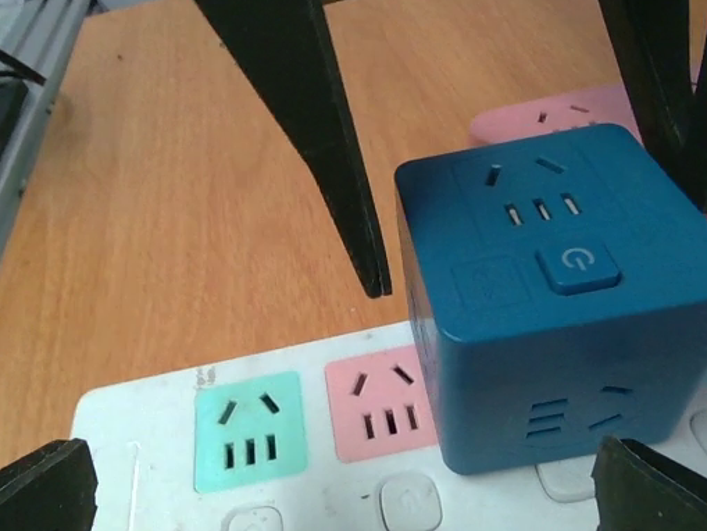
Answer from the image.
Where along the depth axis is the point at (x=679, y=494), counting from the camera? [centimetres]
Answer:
Somewhere near 7.1 cm.
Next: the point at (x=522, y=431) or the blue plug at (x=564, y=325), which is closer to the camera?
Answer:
Going with the blue plug at (x=564, y=325).
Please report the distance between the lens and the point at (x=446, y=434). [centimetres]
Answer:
Looks like 12.8 cm.
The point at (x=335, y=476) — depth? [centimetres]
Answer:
It's 14.8 cm away.
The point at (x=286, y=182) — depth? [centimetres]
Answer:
Depth: 28.8 cm.
